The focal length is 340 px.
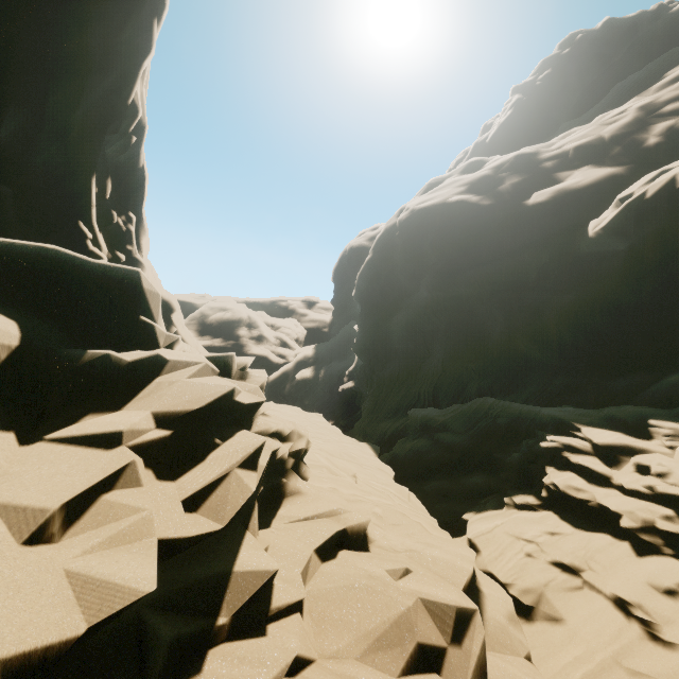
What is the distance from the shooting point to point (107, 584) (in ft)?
6.63

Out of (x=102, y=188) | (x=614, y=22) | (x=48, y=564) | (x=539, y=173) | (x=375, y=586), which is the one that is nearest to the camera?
(x=48, y=564)

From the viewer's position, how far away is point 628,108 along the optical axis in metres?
31.1

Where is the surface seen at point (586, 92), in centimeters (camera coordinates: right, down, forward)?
(3476, -3476, 4784)

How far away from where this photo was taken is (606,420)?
48.5 ft

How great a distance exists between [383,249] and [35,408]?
44584 millimetres

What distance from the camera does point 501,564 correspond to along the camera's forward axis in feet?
36.1

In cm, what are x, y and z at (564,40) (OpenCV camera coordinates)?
(3559, -4715, 5359)

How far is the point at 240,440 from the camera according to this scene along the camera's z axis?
13.2ft

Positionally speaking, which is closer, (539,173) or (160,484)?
(160,484)

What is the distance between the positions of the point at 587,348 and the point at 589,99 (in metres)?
47.6

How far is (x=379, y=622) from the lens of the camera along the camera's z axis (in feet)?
12.8

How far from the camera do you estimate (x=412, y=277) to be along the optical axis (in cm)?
4025

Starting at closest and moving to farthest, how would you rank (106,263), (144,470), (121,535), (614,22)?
(121,535), (144,470), (106,263), (614,22)

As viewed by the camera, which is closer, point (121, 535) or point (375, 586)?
point (121, 535)

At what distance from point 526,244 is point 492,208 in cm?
566

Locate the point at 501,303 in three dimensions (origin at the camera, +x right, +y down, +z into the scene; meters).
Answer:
(12.59, -2.77, 26.42)

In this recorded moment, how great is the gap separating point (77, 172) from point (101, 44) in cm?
480

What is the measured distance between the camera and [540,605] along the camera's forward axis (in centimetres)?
961

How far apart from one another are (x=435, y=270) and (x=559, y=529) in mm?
25847

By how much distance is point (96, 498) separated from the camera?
2.58 meters

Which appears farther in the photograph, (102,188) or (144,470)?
(102,188)

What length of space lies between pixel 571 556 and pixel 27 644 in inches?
529
